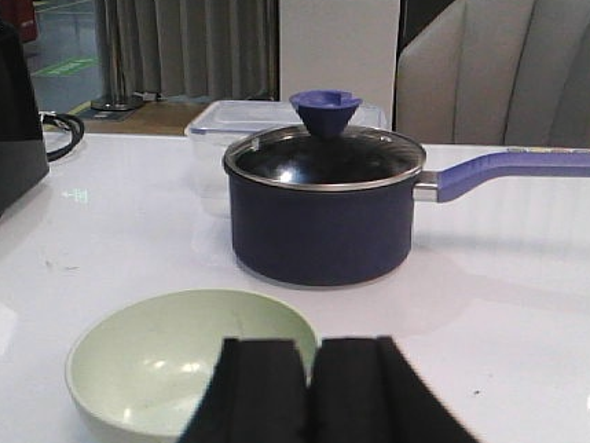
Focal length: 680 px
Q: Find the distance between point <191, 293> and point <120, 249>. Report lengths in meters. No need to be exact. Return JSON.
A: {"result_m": 0.20}
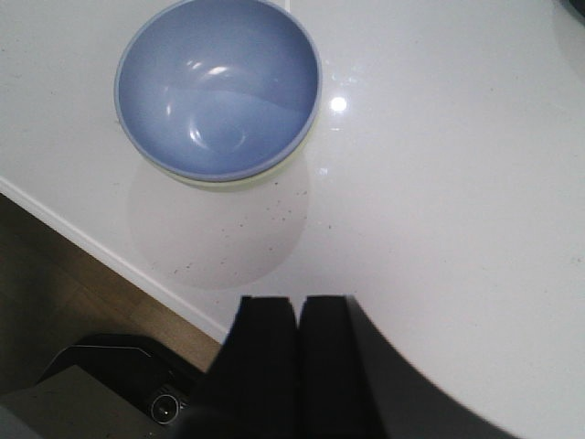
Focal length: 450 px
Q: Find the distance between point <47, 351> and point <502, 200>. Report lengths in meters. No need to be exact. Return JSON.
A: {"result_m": 1.04}
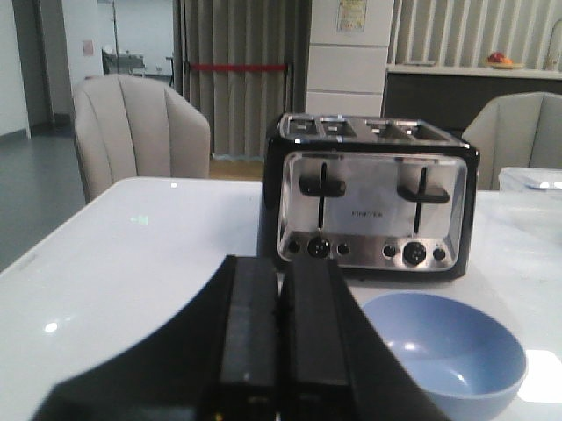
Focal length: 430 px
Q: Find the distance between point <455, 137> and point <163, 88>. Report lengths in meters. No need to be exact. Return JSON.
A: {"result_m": 1.30}
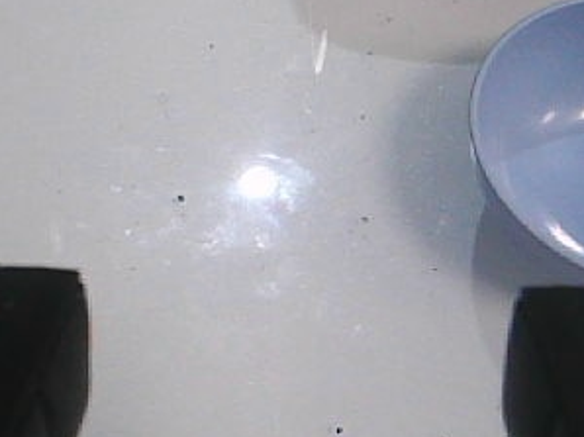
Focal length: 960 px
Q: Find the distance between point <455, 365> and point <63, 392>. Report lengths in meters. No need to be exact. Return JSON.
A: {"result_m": 0.28}
